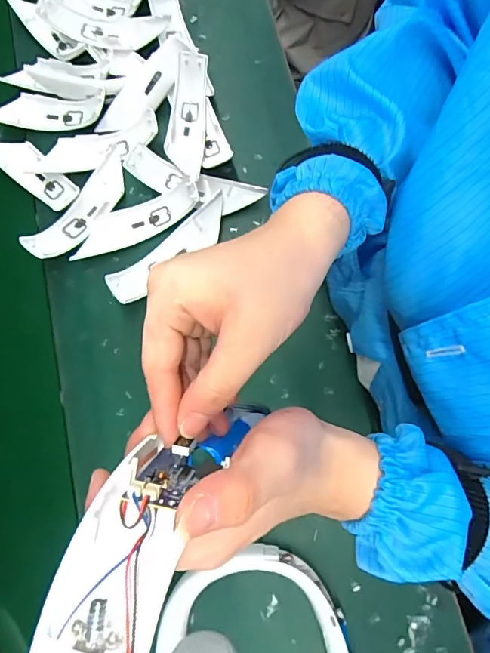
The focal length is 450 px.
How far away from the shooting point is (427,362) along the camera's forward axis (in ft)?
0.888

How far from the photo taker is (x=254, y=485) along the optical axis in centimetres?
17.7

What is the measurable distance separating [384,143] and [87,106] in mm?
505

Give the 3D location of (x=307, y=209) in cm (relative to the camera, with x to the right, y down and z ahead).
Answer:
(3.3, -6.2, 23.2)

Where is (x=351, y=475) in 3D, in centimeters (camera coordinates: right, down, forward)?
(5.2, 7.2, 23.0)

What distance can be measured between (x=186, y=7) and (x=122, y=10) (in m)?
0.096

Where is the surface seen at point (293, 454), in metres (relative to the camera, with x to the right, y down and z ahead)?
(0.020, 0.052, 0.193)

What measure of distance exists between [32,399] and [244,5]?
68.4 cm

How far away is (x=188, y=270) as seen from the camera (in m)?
0.202

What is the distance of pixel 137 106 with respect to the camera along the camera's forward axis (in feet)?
1.959

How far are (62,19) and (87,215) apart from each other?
0.294 m

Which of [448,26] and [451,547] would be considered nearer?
[451,547]

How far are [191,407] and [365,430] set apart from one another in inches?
15.13

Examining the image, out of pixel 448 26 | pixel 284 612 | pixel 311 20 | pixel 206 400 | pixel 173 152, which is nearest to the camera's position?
pixel 206 400

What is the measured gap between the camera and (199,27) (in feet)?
2.075

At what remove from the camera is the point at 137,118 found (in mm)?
595

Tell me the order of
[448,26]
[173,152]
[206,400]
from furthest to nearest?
[173,152] → [448,26] → [206,400]

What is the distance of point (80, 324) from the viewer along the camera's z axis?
578 millimetres

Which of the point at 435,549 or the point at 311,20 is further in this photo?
the point at 311,20

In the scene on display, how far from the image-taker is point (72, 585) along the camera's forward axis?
0.178 metres

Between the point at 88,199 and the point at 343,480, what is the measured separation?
1.681 ft

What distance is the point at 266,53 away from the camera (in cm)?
61.7

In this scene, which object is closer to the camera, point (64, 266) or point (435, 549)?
point (435, 549)
